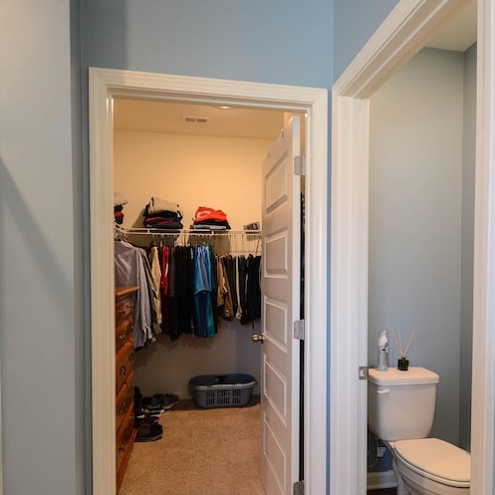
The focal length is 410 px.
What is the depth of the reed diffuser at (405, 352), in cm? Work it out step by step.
Opposite edges: (413, 330), (404, 371)
True size: about 25.4 cm
Size in the image = sqrt((413 - 404)^2 + (371 - 330)^2) = 42 px
Distance = focal length * true size / size in the image = 410 * 25.4 / 42 = 248.0 cm
